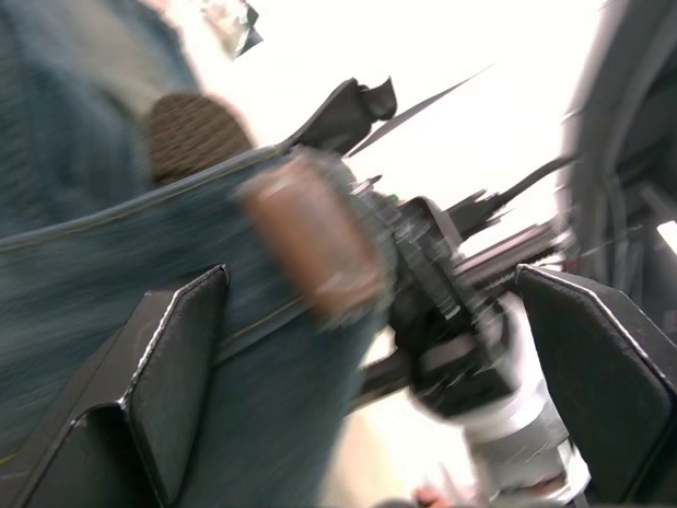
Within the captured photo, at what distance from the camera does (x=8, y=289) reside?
94 mm

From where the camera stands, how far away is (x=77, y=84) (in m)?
0.195

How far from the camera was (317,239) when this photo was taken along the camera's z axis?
0.097 meters

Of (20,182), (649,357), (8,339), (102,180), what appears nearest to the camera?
(649,357)

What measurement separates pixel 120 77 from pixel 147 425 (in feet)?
0.849

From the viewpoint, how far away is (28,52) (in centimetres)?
17.4

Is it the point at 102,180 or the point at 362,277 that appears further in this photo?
the point at 102,180

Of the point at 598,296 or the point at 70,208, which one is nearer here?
the point at 598,296

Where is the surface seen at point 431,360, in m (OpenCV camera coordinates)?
(0.034, 0.039, 0.157)

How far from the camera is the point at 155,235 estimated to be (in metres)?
0.105

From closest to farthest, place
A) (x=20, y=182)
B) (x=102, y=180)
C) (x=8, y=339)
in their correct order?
1. (x=8, y=339)
2. (x=20, y=182)
3. (x=102, y=180)

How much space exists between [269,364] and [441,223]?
0.095m

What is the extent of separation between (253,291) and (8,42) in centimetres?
15.7

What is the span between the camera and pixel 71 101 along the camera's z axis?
187mm

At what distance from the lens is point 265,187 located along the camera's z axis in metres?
0.098

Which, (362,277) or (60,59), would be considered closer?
(362,277)

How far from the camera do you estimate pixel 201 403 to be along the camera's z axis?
0.082 meters

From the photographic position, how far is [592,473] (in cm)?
7.3

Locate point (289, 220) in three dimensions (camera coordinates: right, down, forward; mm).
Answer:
(-11, -7, 96)

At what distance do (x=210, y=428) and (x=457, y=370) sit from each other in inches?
3.76

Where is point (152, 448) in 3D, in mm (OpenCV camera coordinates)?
(-27, 28, 61)

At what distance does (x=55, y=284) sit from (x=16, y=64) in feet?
0.398

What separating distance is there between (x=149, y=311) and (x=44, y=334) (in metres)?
0.042
